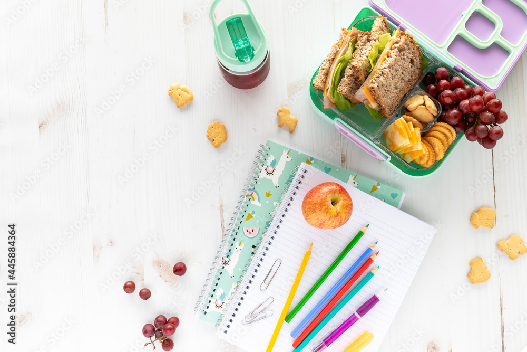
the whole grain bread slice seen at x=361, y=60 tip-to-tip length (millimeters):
111
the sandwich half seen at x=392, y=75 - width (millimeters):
52
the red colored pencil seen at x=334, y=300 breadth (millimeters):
7
